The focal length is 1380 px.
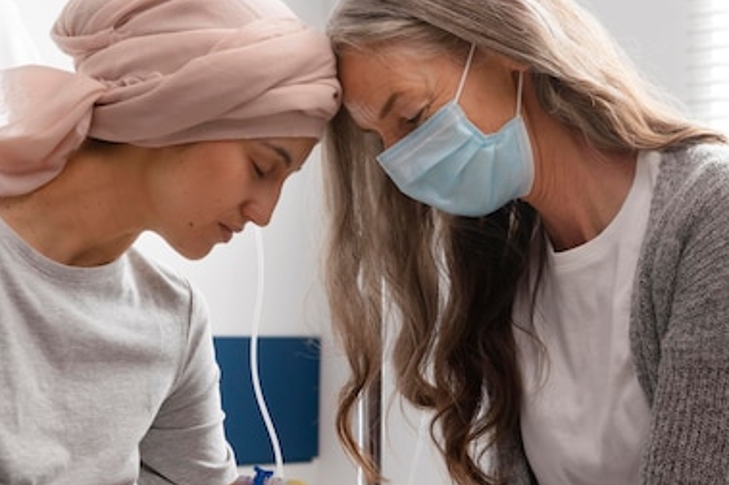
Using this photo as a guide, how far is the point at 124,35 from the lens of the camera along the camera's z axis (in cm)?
141

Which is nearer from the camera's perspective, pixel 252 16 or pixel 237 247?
pixel 252 16

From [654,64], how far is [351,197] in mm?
1146

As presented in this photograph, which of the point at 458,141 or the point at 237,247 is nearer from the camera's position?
the point at 458,141

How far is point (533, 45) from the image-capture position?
4.67 feet

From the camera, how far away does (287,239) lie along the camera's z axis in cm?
287

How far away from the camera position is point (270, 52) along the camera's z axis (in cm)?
139

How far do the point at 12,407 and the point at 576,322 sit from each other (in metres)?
0.61

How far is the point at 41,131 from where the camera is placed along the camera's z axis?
136cm

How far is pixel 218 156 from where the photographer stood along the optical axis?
4.62 feet

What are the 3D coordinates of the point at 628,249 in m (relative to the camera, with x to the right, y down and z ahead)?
(0.27, 0.01, 1.45)

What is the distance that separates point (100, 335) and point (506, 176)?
1.51 ft

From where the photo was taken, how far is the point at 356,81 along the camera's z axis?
1468 mm

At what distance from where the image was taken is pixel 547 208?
1.53m

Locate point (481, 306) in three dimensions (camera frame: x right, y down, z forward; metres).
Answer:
(0.14, 0.08, 1.63)

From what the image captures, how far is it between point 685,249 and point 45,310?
0.63 meters

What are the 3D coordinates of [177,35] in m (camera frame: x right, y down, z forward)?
(-0.19, -0.21, 1.38)

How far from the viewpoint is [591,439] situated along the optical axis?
4.80 ft

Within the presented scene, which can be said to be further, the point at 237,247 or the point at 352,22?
the point at 237,247

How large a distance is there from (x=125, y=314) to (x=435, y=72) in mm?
416

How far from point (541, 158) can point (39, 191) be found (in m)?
0.53
